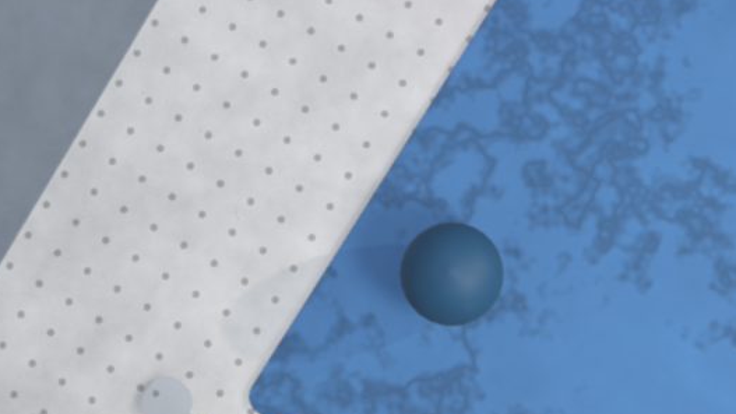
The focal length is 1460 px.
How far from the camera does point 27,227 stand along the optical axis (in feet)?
2.777

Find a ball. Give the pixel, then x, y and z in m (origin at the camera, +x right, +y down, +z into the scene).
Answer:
(451, 273), at (0.044, 0.035, 0.768)

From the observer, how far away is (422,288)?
30.50 inches

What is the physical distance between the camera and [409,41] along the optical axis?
33.13 inches

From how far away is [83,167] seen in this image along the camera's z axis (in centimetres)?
84.7

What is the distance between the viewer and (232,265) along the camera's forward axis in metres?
0.836

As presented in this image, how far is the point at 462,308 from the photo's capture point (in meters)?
0.774

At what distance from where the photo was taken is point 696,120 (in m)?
0.824

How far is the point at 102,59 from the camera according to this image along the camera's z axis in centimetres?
153.4

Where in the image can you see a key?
(173, 407)
